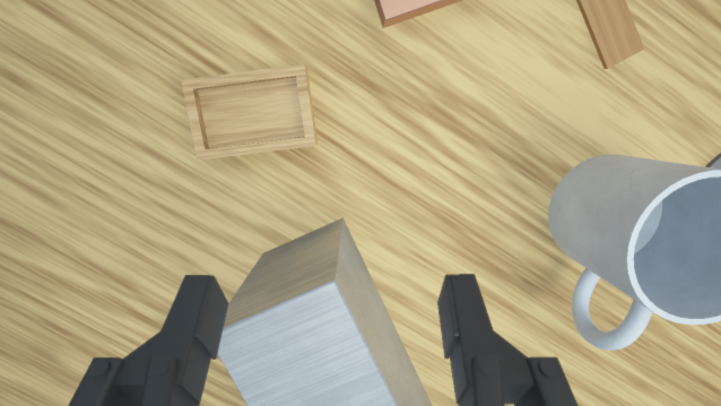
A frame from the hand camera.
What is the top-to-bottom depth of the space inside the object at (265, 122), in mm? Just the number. 8
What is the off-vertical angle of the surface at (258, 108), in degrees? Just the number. 90
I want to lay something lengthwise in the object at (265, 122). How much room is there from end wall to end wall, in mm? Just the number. 63
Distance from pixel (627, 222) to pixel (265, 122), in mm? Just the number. 208
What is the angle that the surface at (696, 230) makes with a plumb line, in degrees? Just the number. 0
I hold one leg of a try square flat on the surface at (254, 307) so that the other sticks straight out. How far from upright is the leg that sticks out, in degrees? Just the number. 90
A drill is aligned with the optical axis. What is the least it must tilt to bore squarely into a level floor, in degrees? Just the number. 12
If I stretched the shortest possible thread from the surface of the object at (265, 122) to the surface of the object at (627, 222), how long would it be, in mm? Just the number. 160
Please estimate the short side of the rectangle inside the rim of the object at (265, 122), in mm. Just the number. 37
